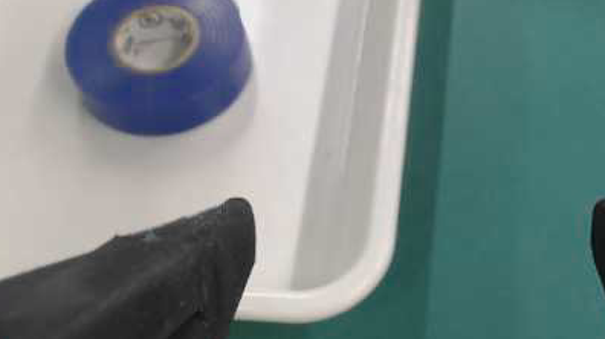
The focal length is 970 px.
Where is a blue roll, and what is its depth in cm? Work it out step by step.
Pixel: (159, 52)
Endpoints: (81, 92), (238, 17)
Span in the image = sqrt((238 - 81)^2 + (92 - 17)^2) = 174 px
Physical span ≈ 7.2 cm
Depth = focal length * physical span / span in the image = 970 * 7.2 / 174 = 40.1 cm
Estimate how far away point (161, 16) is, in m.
0.419
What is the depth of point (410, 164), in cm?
40.0
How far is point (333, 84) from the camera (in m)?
0.421
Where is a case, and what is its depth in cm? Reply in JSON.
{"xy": [350, 129], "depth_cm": 40.9}
